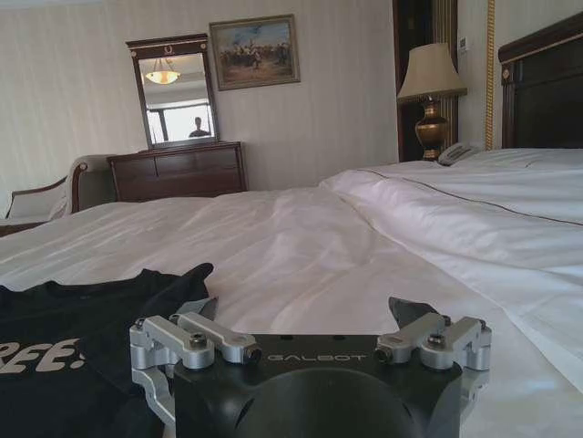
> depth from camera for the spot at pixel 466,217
~23 inches
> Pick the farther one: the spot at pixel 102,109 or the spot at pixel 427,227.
The spot at pixel 102,109
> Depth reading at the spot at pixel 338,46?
~135 inches
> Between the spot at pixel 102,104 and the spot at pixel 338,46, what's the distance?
~93 inches
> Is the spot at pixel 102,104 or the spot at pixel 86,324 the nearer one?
The spot at pixel 86,324
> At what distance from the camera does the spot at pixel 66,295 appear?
~23 inches
